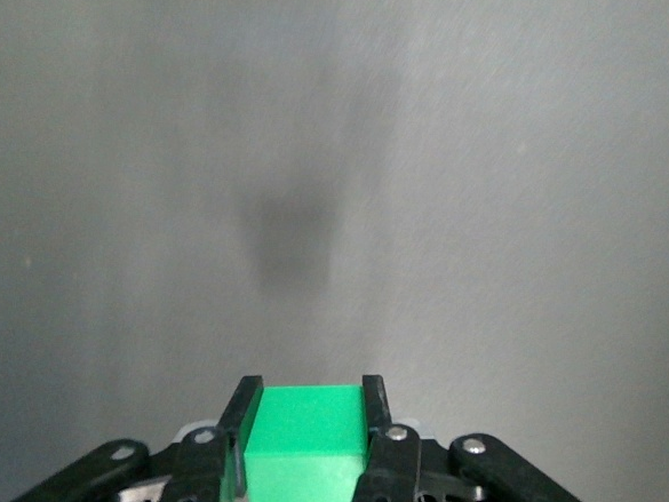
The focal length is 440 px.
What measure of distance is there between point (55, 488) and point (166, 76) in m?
0.181

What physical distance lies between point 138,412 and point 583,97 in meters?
0.287

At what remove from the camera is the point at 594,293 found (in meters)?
0.234

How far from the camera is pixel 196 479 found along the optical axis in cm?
9.3

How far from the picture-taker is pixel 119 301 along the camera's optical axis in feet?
0.772

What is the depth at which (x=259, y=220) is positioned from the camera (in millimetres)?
227

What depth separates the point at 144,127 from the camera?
0.718ft

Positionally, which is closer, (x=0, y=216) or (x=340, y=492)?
(x=340, y=492)

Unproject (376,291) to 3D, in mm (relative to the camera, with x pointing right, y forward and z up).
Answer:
(22, 234, -21)

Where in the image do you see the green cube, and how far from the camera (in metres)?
[302, 441], 0.125 metres

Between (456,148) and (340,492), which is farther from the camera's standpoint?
(456,148)

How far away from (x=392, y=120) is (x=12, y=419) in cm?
26.4

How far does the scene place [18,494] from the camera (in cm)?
25.6

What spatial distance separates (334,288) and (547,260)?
0.113 m

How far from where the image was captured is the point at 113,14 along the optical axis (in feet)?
0.687

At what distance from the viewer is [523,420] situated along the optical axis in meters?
0.248

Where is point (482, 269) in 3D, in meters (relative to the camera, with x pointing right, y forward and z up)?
(0.078, 0.232, -0.010)
